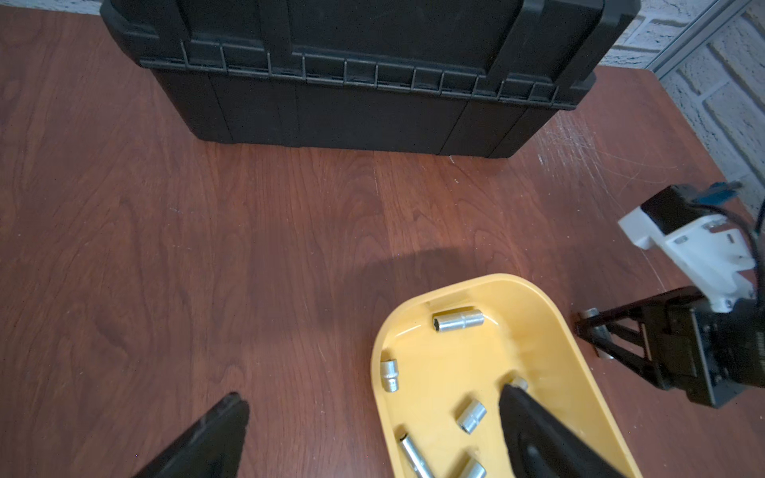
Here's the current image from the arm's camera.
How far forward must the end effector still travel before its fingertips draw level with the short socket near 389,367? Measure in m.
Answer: approximately 0.096 m
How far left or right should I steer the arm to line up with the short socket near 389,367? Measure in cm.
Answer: right: 1.0 cm
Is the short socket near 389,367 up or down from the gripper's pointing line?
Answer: down
